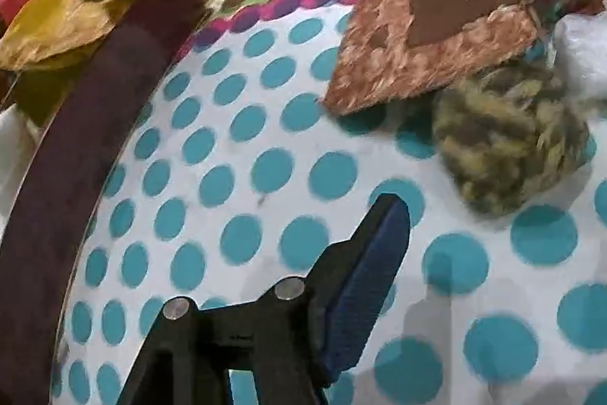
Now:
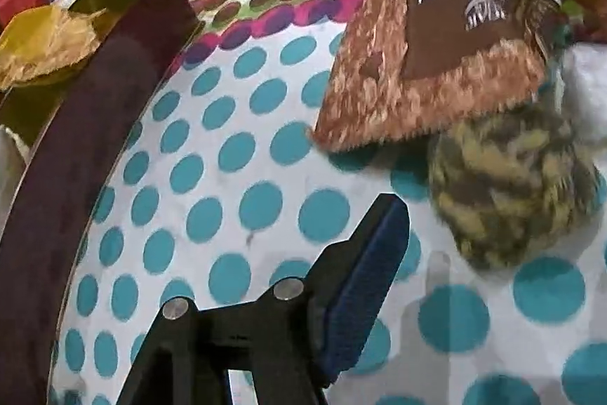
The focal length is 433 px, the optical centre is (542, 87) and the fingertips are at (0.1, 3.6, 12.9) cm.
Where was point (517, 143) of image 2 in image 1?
[514, 91]
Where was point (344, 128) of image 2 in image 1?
[353, 94]
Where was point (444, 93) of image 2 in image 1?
[447, 56]
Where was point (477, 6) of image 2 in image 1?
out of view
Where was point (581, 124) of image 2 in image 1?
[571, 86]
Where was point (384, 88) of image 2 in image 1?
[391, 56]
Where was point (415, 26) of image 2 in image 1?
[420, 0]
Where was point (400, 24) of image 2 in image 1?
out of view
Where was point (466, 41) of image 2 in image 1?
[467, 9]
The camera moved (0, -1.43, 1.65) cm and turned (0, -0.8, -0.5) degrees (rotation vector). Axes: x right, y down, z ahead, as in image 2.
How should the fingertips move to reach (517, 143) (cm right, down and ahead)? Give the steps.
Same point in image 1: (514, 91)
Lens distortion: small
Corrected for the turn = (514, 91) rotated by (0, 0.8, 0.5) degrees = (520, 91)
Parallax in y = 91 - 143 = -52 px
Pixels from centre = 91 - 87 = 4 px
Depth = (focal length * move down - pixels from centre * move ahead) / parallax = (433 * (-1.43) - 4 * 1.65) / (-52) = (-619.19 - 6.6) / (-52) = -625.79 / (-52) = 12.0 cm
Right of the camera = (x - centre x) * depth / focal length = (517 - 542) * 12.0 / 433 = -0.7 cm
Down from the camera = (y - centre y) * depth / focal length = (143 - 87) * 12.0 / 433 = 1.6 cm
From the fingertips = (right, down, depth) - fingertips = (-0.7, 1.6, 12.0) - (0.1, 3.6, 12.9) = (-0.8, -2.0, -0.9) cm
Between the fingers? no
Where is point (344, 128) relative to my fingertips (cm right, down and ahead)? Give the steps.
Same point in image 1: (353, 94)
Lens distortion: significant, but it mostly cancels in the depth
Corrected for the turn = (353, 94) rotated by (0, 0.8, 0.5) degrees = (360, 92)
Parallax in y = 92 - 128 = -36 px
Pixels from centre = 92 - 87 = 5 px
Depth = (focal length * move down - pixels from centre * move ahead) / parallax = (433 * (-1.43) - 5 * 1.65) / (-36) = (-619.19 - 8.25) / (-36) = -627.44 / (-36) = 17.4 cm
Right of the camera ≈ -8.6 cm
Down from the camera ≈ 1.8 cm
From the fingertips = (right, down, depth) - fingertips = (-8.6, 1.8, 17.4) - (0.1, 3.6, 12.9) = (-8.7, -1.8, 4.5) cm
Between the fingers? no
